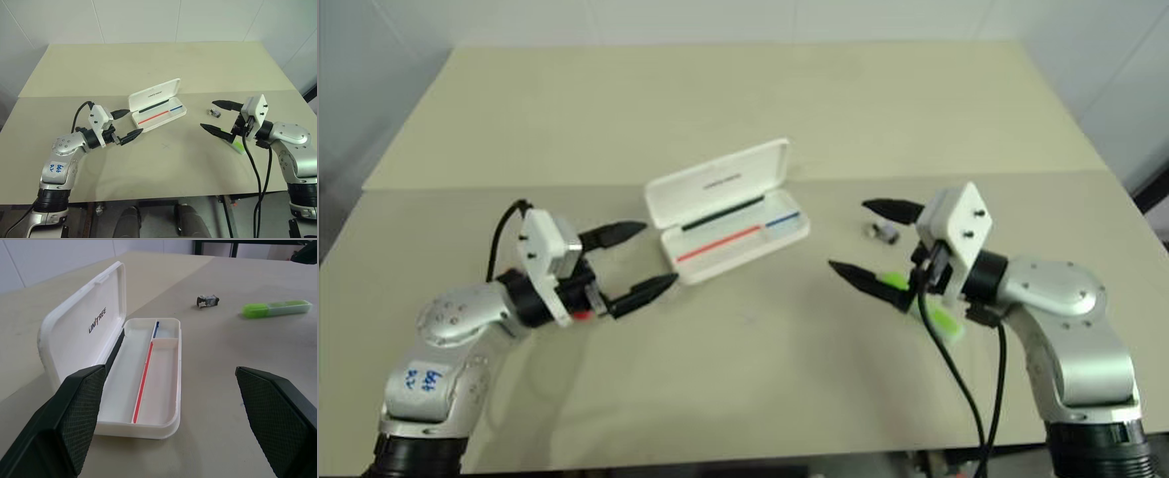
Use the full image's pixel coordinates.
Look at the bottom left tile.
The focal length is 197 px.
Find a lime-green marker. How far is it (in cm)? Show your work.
Pixel: (278, 308)
Edges: (241, 312), (311, 306)
Span in the image = √((311 - 241)² + (312 - 306)²) = 70 px
True span ≈ 12.2 cm
Depth = focal length × true span / span in the image = 197 × 12.2 / 70 = 34.3 cm
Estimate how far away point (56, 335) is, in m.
0.130
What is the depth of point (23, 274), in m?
0.518
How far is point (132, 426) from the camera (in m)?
0.151
